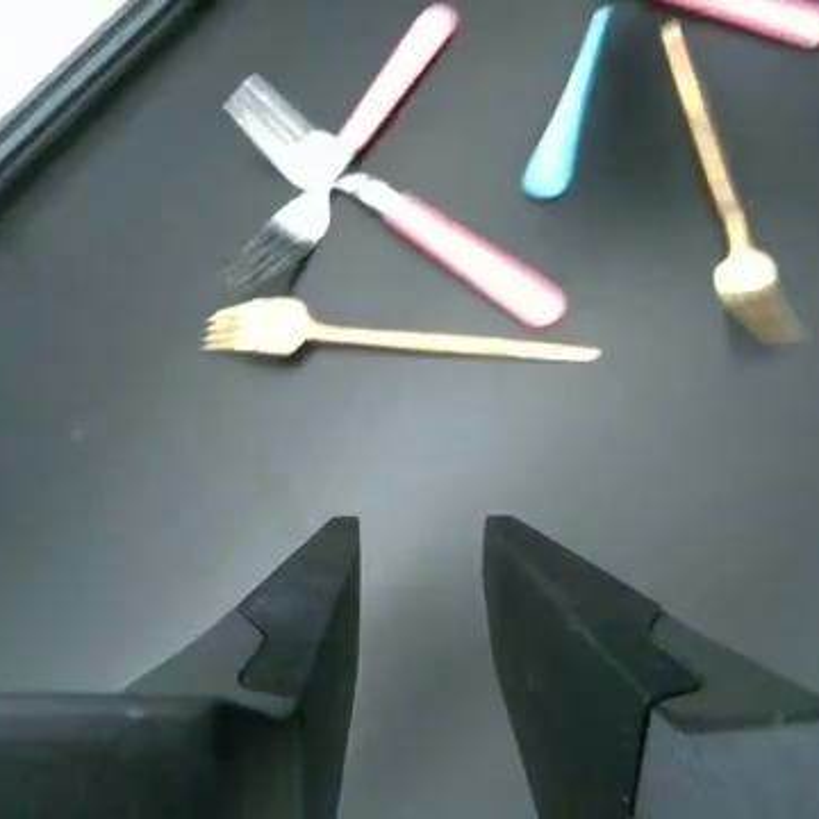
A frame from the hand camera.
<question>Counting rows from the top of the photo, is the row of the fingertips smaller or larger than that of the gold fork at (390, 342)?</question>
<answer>The row number is larger for the fingertips.</answer>
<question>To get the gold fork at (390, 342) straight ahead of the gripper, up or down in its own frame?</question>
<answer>The gripper should go down.</answer>
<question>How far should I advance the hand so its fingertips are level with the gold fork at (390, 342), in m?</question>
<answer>Close to 0.248 meters.</answer>
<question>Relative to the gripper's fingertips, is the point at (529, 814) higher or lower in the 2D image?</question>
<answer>In the 2D image, the point at (529, 814) appears lower than the gripper's fingertips.</answer>
